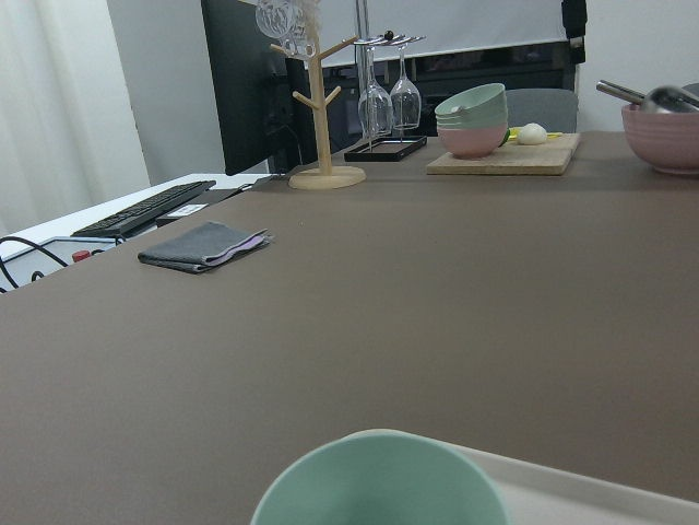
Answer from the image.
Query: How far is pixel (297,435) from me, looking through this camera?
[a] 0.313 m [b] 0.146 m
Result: a
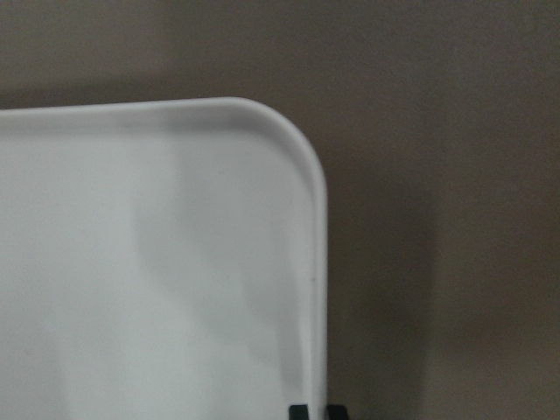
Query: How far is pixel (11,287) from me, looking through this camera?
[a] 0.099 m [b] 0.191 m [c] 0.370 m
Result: b
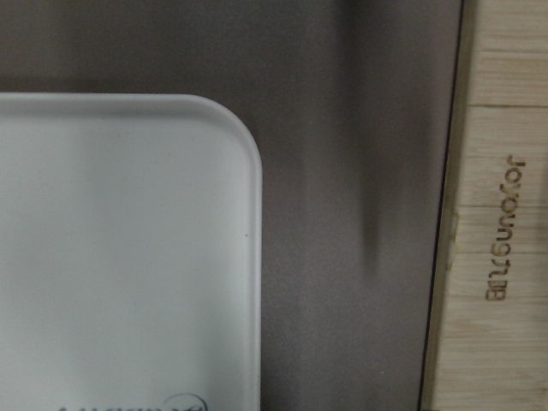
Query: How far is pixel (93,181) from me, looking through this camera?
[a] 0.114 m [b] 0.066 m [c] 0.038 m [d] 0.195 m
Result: d
